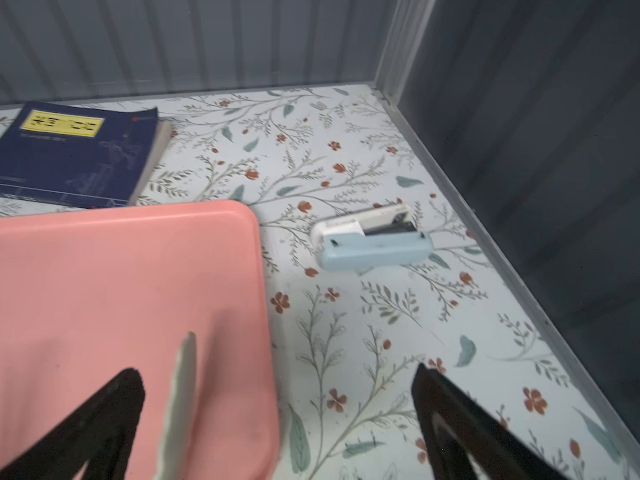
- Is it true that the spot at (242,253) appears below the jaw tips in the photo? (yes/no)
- No
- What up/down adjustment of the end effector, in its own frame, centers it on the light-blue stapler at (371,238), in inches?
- Down: 1.3 inches
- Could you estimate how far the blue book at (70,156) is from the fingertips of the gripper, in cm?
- Roughly 34.5 centimeters
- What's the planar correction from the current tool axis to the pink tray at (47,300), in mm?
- Left: 191 millimeters, then down: 65 millimeters
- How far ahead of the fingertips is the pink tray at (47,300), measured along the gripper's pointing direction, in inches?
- Roughly 4.5 inches
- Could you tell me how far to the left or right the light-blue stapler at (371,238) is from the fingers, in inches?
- Right: 3.0 inches
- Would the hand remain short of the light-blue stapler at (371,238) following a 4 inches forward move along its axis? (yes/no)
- Yes
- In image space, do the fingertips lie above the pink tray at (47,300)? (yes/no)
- No
